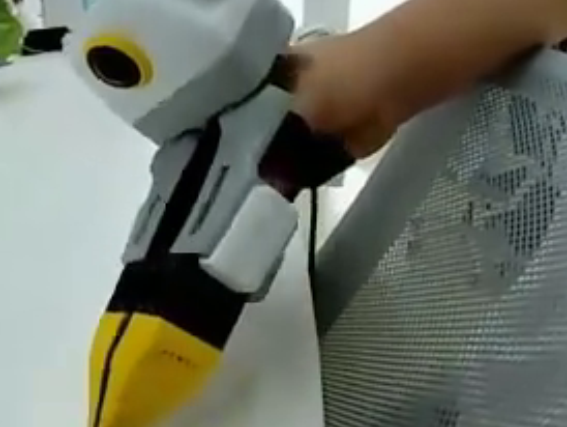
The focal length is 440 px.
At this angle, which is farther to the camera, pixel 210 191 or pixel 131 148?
pixel 131 148

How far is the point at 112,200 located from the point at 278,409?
22.5 centimetres

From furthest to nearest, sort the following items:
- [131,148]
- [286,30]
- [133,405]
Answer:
[131,148] > [286,30] > [133,405]

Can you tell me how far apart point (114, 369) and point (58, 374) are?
0.059m

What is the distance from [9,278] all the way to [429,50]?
0.859 ft

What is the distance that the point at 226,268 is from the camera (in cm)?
12.8

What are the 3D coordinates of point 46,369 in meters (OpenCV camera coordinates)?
(-0.101, 0.068, 0.161)

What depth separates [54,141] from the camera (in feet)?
1.482

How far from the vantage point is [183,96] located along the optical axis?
0.162 metres

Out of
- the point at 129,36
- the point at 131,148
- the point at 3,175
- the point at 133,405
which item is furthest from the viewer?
the point at 131,148

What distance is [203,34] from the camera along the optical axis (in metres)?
0.138

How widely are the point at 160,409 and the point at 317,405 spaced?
81 mm

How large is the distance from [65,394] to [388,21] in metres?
0.232

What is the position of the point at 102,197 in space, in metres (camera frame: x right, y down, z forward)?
(-0.144, -0.014, 0.330)

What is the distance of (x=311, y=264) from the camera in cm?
29.5

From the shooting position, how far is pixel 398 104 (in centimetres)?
20.8

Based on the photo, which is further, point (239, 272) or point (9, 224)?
point (9, 224)

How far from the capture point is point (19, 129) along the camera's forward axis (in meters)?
0.496

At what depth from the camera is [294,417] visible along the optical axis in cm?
17.1

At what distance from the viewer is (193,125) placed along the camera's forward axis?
0.181m

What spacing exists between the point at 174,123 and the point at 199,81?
0.110ft

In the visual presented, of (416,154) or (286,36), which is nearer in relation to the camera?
(286,36)

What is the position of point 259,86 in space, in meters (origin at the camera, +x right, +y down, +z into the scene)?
(-0.007, -0.047, 0.159)
